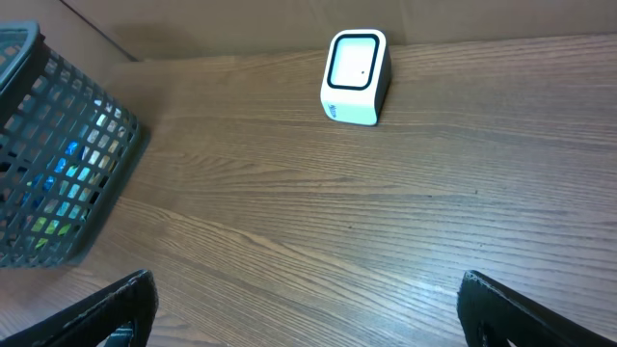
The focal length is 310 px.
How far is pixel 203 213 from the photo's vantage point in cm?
56.9

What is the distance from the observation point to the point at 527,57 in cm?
44.0

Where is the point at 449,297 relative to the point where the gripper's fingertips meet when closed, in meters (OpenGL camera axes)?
(0.169, -0.113, -0.270)

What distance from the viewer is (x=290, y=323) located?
0.427 m

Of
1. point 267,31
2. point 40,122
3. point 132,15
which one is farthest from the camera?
point 132,15

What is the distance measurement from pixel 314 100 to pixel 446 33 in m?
0.238

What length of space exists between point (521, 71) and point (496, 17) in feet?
0.279

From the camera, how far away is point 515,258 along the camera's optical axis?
0.354 metres

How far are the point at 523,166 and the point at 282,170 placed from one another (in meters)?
0.344

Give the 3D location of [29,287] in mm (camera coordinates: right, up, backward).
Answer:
(-616, -259, -691)

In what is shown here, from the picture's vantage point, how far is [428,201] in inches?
16.44

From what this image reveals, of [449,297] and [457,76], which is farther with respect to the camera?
[457,76]

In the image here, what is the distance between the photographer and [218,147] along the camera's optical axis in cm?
62.2

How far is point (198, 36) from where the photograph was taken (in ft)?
2.388

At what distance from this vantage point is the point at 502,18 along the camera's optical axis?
439 millimetres

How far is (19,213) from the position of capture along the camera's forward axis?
524mm

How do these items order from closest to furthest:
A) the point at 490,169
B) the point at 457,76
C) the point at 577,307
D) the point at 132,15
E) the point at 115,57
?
the point at 577,307, the point at 490,169, the point at 457,76, the point at 132,15, the point at 115,57

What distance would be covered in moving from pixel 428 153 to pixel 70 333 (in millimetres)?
445

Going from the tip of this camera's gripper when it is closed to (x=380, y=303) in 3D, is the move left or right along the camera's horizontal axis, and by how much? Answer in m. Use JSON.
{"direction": "right", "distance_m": 0.094}

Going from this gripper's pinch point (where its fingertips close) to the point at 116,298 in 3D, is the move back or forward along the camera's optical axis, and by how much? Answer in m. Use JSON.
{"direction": "back", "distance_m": 0.018}

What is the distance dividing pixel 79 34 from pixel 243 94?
23.83 inches

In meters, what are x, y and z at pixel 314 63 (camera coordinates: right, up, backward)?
(0.018, 0.211, -0.606)

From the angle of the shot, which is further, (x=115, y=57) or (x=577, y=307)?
(x=115, y=57)

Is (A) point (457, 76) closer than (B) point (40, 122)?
Yes

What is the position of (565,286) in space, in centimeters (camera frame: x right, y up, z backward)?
(27.4, -12.2, -32.7)

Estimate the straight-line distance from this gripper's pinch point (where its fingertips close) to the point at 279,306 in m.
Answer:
0.384

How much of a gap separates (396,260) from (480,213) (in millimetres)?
119
